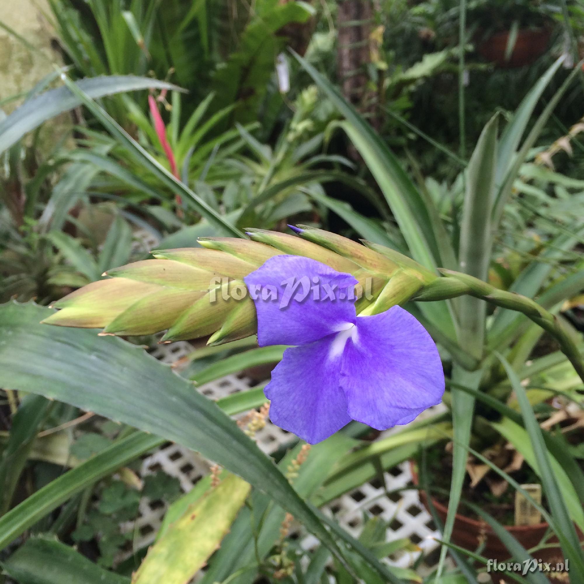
<question>In the real world, how wide is the plant label tag at pixel [527, 506]?</question>
<answer>29 mm</answer>
<question>Of the terracotta pot at pixel [521, 48] and the plant label tag at pixel [527, 506], which is a longer way from the camera?</question>
<answer>The terracotta pot</answer>
<question>How long is it, the terracotta pot at pixel [521, 48]?</question>
<answer>189 mm</answer>
